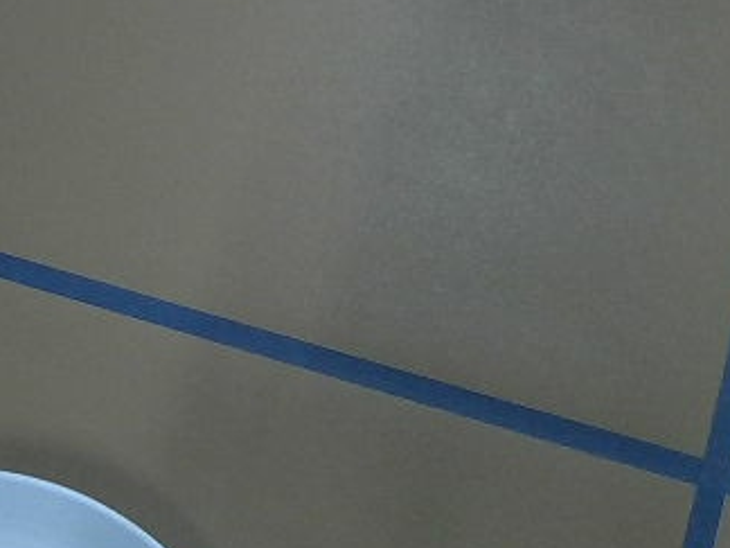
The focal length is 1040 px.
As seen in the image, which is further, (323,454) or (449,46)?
(449,46)

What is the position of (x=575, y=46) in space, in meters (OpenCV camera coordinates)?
(0.083, -0.090, 0.436)

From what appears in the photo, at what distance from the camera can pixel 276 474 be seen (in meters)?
0.376

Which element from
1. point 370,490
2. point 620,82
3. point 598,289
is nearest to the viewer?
point 370,490

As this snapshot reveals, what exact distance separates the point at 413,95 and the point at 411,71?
0.011 metres

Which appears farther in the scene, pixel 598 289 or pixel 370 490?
pixel 598 289

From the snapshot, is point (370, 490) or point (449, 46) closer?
point (370, 490)

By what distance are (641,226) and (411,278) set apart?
0.294 ft

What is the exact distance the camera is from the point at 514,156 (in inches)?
16.51

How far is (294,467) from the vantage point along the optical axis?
378 millimetres

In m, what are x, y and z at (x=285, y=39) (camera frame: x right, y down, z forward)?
(-0.033, -0.095, 0.432)

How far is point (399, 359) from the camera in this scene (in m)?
0.392

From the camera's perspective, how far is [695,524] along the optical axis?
1.240 ft

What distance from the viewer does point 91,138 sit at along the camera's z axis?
0.415 meters

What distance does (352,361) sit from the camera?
0.391m

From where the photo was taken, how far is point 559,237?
16.13 inches

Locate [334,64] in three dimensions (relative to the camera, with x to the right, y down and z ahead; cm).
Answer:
(-1.3, -8.4, 42.9)

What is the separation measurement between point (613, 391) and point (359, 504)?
0.335 ft

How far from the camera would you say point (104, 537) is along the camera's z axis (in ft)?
1.146

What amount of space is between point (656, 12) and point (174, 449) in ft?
0.851

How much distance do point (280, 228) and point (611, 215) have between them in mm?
126

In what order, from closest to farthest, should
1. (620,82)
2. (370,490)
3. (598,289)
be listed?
(370,490) → (598,289) → (620,82)

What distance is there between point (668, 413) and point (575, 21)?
0.162 meters
